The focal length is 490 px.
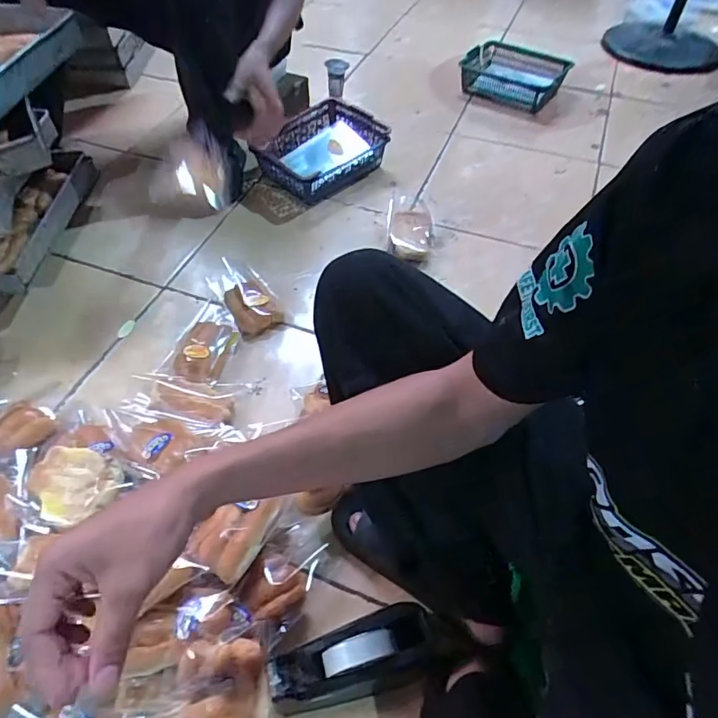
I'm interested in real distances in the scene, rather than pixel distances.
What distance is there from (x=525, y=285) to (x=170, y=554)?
1.017 ft

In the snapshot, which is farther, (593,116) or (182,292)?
(593,116)

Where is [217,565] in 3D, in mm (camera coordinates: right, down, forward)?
(-177, 257, 611)

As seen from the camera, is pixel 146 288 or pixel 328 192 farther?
pixel 328 192

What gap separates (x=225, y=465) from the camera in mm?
362

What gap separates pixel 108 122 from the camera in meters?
1.43

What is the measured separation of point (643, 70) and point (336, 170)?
3.983 ft

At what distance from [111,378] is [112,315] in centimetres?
22.9

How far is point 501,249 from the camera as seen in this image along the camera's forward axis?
1095mm

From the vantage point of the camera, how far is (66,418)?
0.81 metres

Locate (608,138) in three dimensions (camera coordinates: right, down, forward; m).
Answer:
(0.704, -0.623, 1.388)

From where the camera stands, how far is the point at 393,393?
1.371ft

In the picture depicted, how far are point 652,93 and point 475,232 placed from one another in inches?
36.86

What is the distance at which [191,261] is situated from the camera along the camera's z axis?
110.1 centimetres

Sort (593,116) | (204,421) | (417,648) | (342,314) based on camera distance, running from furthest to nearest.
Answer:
(593,116) > (204,421) > (417,648) > (342,314)

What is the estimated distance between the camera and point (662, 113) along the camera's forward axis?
1507 millimetres

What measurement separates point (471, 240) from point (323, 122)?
0.55m

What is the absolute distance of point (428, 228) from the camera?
3.757 feet

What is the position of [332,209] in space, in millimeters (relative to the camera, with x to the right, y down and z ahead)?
(-66, -368, 1205)

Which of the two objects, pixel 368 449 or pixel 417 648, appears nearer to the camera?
pixel 368 449

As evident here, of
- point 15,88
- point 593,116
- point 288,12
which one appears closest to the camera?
point 15,88

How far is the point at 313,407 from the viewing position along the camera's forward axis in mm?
824

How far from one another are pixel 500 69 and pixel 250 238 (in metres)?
1.10
